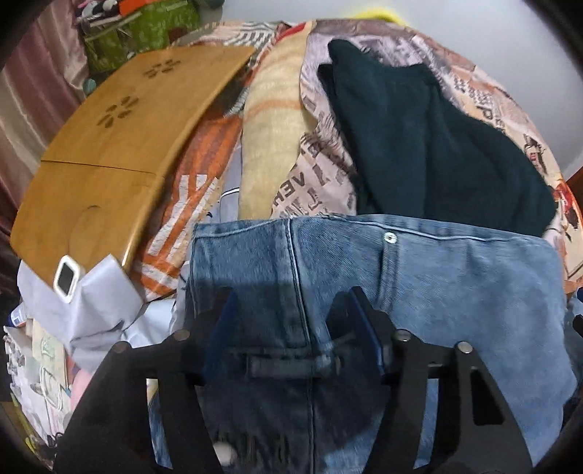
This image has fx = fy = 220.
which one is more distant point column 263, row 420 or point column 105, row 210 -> Point column 105, row 210.
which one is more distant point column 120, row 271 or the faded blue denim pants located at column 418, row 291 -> Point column 120, row 271.
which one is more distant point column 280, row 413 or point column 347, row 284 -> Point column 347, row 284.
